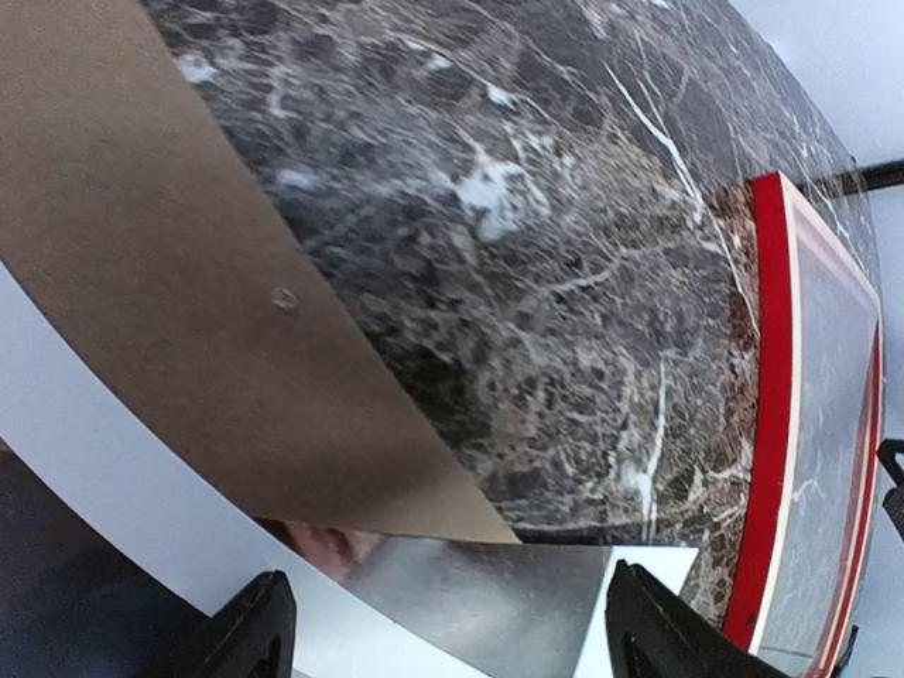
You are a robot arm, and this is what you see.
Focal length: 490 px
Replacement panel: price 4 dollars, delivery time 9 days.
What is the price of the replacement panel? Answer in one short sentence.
The replacement panel costs 4 dollars.

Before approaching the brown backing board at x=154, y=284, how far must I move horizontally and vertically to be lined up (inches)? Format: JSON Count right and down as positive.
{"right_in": -2.4, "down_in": -2.4}

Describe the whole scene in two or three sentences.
A dark, marble-patterned surface with white veins fills much of the view. A flat brown panel with a white strip beside it lies on the left, and a flat object with red edges and a pale grey middle is on the right. Two black ridged gripper tips show at the bottom edge.

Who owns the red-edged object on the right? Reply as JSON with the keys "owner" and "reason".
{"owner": null, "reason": "The photo can't show who owns it."}

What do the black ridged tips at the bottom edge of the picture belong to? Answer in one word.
Gripper

